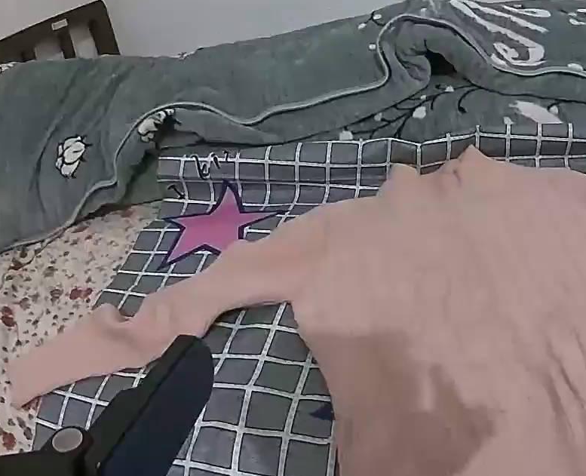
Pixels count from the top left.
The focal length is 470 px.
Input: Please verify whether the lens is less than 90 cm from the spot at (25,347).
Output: yes
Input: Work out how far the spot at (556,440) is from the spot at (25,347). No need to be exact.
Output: The distance is about 58 cm.
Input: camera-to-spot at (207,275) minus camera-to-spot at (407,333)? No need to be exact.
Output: Approximately 13 cm.
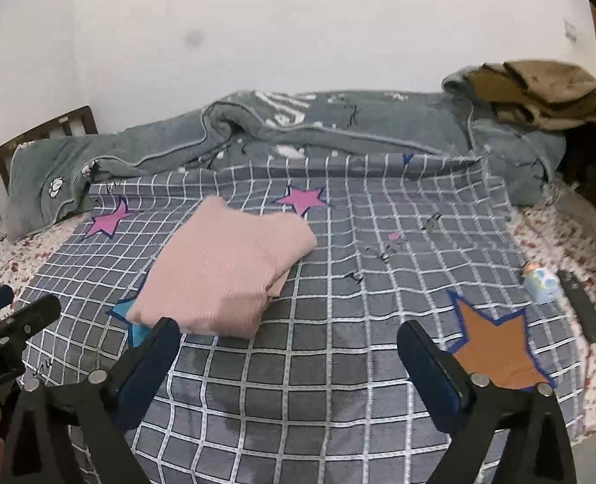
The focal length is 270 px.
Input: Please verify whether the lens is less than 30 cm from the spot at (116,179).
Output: no
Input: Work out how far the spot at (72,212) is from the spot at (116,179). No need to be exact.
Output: The distance is about 23 cm.
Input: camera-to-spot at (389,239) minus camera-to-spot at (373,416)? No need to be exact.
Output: Approximately 21 cm.
